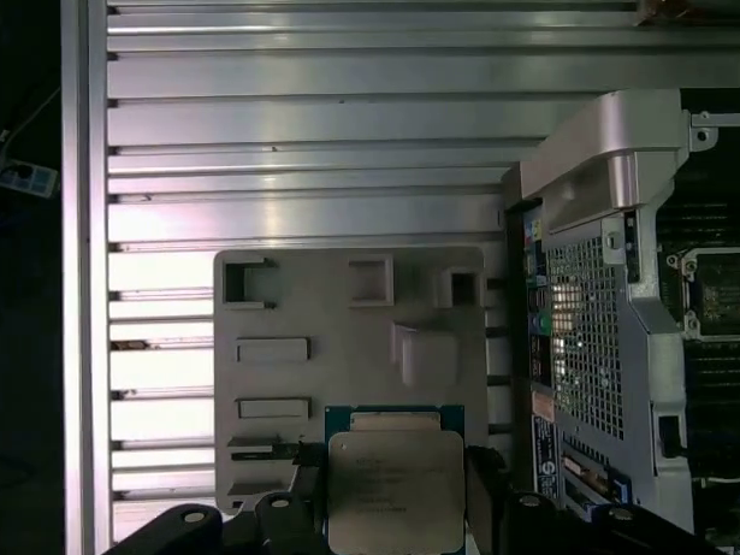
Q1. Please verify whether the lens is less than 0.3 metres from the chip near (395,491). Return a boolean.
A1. true

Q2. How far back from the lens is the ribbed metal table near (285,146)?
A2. roughly 39.7 centimetres

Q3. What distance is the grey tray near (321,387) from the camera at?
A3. roughly 37.7 centimetres

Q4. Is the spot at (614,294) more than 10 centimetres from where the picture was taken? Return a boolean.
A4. true

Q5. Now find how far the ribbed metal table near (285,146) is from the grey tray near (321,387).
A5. roughly 19.9 centimetres

